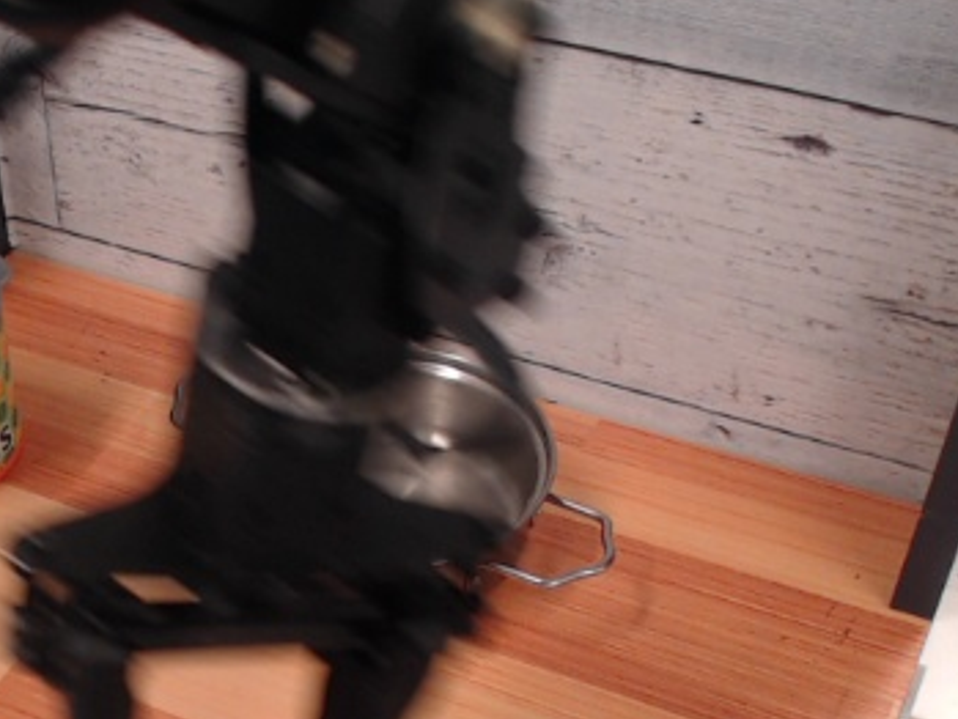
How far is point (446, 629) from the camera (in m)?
0.35
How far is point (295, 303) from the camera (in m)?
0.29
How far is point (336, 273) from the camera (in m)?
0.28
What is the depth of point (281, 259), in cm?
28.9
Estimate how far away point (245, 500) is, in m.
0.31
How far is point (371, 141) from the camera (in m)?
0.30
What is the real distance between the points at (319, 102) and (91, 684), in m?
0.12
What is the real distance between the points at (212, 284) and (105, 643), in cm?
7.3
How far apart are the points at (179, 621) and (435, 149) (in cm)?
11.8
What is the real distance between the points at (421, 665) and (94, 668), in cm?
7.0
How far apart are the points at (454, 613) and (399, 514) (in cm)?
2.4
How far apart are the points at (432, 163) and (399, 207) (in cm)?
1.9
